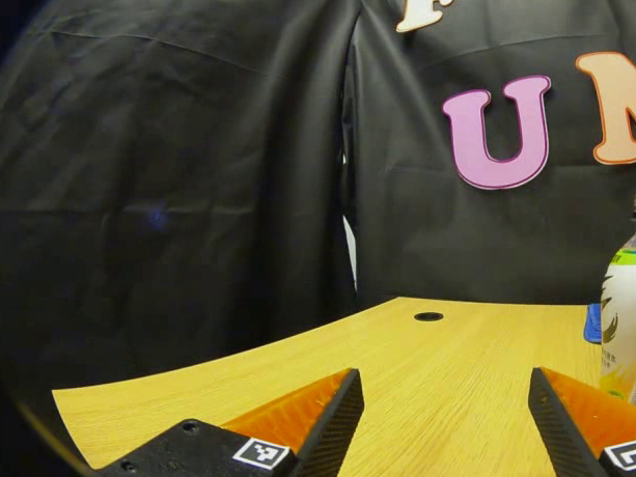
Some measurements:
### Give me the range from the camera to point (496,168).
Roughly 72.4 centimeters.

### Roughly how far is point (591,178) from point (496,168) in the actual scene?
Roughly 24.7 centimeters.

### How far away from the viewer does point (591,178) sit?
Roughly 54.1 centimeters.

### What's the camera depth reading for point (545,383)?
Roughly 10.4 centimeters.

